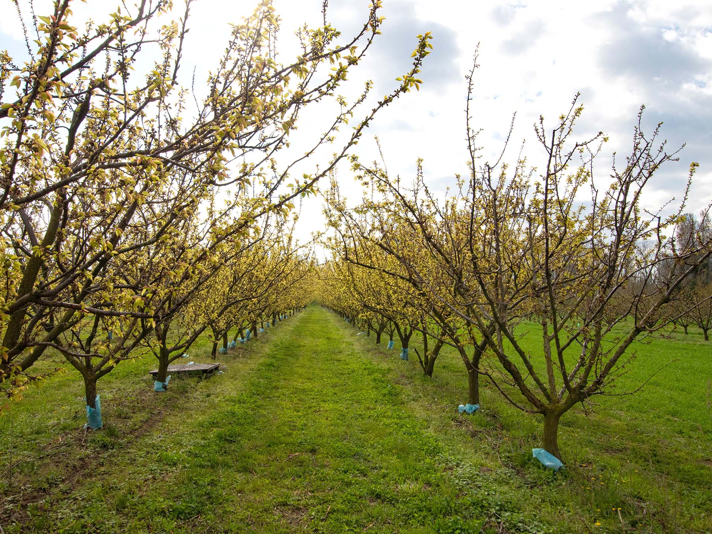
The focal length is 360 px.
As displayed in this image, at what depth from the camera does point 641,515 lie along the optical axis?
506 cm

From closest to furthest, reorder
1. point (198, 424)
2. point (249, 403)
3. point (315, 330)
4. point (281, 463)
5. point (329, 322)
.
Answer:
point (281, 463), point (198, 424), point (249, 403), point (315, 330), point (329, 322)

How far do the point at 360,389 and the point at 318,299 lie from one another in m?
57.7

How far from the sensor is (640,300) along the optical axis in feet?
16.7

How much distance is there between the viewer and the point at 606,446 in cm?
783

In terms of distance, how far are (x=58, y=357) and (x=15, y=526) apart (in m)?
11.6

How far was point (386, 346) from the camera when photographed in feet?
65.6

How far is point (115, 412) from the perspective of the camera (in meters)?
7.88

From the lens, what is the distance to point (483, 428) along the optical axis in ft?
26.8

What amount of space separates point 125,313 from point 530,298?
6.55 m

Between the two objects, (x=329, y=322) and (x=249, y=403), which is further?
(x=329, y=322)

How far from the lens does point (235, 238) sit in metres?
3.09

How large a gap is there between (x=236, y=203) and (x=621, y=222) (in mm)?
5429

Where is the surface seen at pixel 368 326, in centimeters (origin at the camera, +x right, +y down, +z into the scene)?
(79, 401, 2420)

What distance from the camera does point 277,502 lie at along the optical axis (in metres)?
5.28

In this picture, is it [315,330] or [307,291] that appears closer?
[315,330]

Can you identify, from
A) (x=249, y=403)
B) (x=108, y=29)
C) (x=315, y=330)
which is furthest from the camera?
(x=315, y=330)

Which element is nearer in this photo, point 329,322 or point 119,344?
point 119,344

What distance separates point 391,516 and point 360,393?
18.5 ft

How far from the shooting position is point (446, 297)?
8.69 m

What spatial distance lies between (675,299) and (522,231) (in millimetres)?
3061

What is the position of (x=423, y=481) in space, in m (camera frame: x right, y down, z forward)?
(1.09, 3.53, 5.91)

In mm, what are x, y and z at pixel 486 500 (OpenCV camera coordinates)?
(1921, 3477, 5398)
